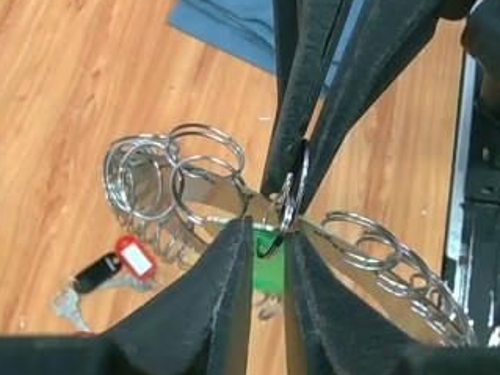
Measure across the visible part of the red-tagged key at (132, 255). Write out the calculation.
Real size ≈ 4.9 cm
Opposite edges: (120, 238), (150, 280)
Apparent size = sqrt((150 - 120)^2 + (280 - 238)^2) = 52 px
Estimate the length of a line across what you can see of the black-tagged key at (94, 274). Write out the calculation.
Real size ≈ 4.7 cm
Opposite edges: (76, 288), (119, 257)
Apparent size = sqrt((119 - 76)^2 + (288 - 257)^2) = 53 px
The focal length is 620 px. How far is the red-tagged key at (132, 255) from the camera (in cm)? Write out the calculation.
Depth = focal length * real size / apparent size = 620 * 4.9 / 52 = 58.4 cm
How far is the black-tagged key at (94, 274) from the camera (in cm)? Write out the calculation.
Depth = focal length * real size / apparent size = 620 * 4.7 / 53 = 55.0 cm
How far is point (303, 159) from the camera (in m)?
0.150
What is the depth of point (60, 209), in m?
0.585
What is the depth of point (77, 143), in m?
0.614
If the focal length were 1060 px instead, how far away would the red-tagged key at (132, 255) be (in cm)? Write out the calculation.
Depth = focal length * real size / apparent size = 1060 * 4.9 / 52 = 99.9 cm
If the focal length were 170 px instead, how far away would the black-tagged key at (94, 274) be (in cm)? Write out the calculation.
Depth = focal length * real size / apparent size = 170 * 4.7 / 53 = 15.1 cm
